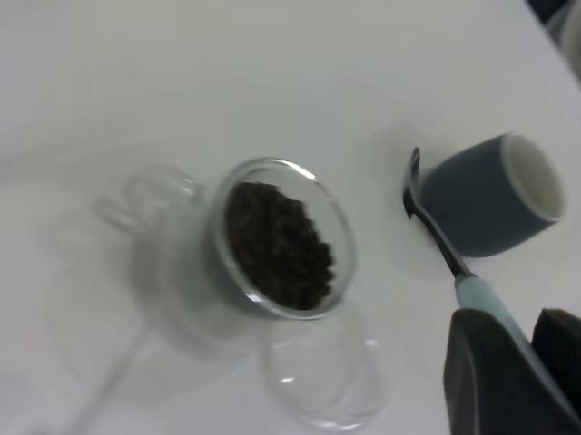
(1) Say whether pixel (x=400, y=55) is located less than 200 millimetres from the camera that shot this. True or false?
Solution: false
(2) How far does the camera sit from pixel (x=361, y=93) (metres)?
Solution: Estimated at 0.505 metres.
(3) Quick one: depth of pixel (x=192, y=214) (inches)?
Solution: Roughly 13.6 inches from the viewpoint.
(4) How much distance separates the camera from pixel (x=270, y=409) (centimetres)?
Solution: The depth is 32.5 centimetres.
